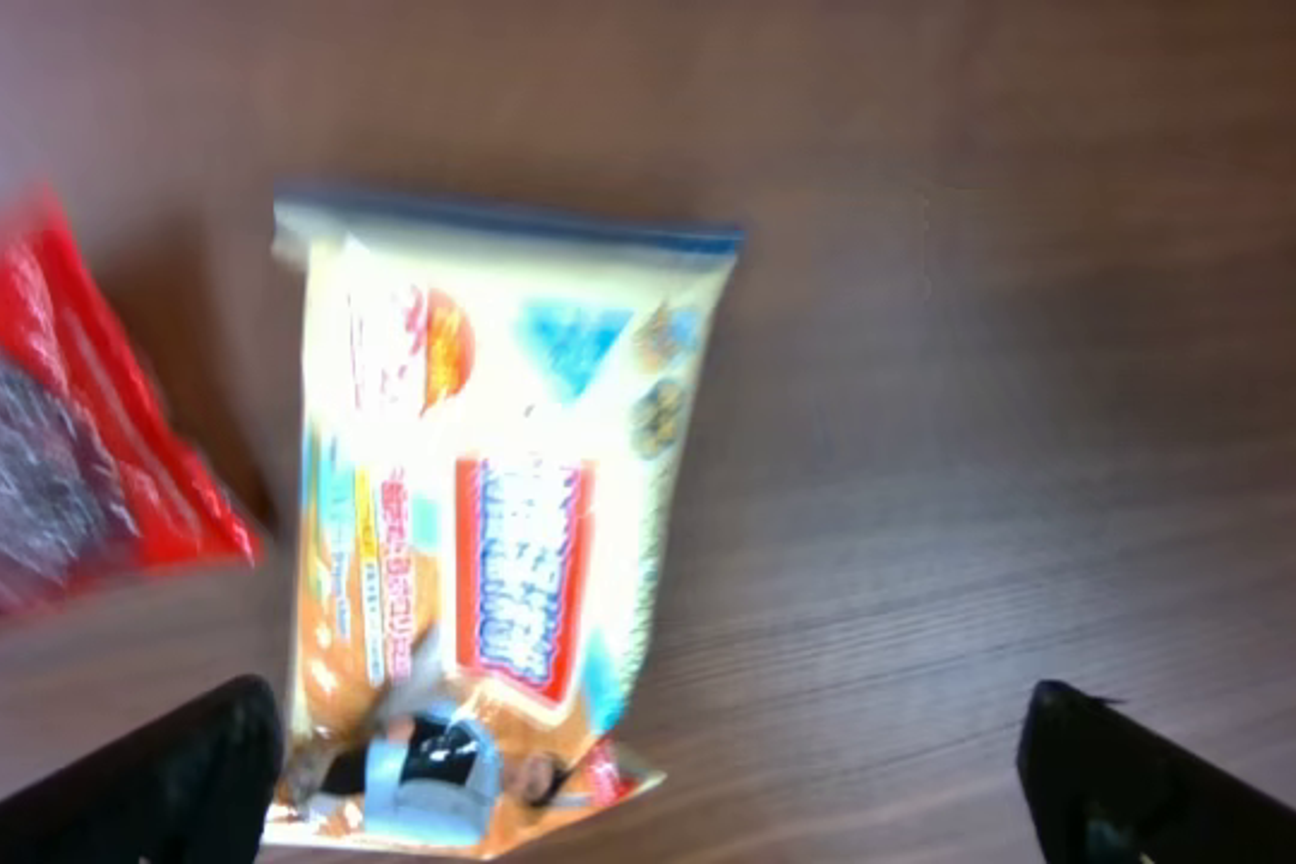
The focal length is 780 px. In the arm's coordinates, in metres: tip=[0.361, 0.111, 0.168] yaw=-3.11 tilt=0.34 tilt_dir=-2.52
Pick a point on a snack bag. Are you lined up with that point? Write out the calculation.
Snack bag: at (500, 529)
Where the gripper would land: (518, 442)
Offset right in the picture: about -0.006 m
Offset up in the picture: about -0.027 m
Picture right, in the arm's axes = (cos(yaw), sin(yaw)) = (cos(-3.11), sin(-3.11)) = (-1.000, -0.032)
Picture up, in the arm's axes = (-sin(yaw), cos(yaw)) = (0.032, -1.000)
Move = offset right * picture right + offset up * picture up = -0.006 * (-1.000, -0.032) + (-0.027) * (0.032, -1.000) = (0.005, 0.027) m
New position = tip + move = (0.361, 0.111) + (0.005, 0.027) = (0.366, 0.138) m
Distance to move = sqrt(0.005^2 + 0.027^2) = 0.027 m
Lined up (within 0.02 m)? 0.027 >= 0.02, so no
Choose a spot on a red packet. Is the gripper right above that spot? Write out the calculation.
Red packet: at (10, 457)
Where the gripper would land: (518, 442)
Offset right in the picture: about -0.129 m
Offset up in the picture: about 0.002 m
Picture right, in the arm's axes = (cos(yaw), sin(yaw)) = (cos(-3.11), sin(-3.11)) = (-1.000, -0.032)
Picture up, in the arm's axes = (-sin(yaw), cos(yaw)) = (0.032, -1.000)
Move = offset right * picture right + offset up * picture up = -0.129 * (-1.000, -0.032) + 0.002 * (0.032, -1.000) = (0.129, 0.002) m
New position = tip + move = (0.361, 0.111) + (0.129, 0.002) = (0.490, 0.113) m
Distance to move = sqrt(0.129^2 + 0.002^2) = 0.129 m
Lined up (within 0.02 m)? 0.129 >= 0.02, so no
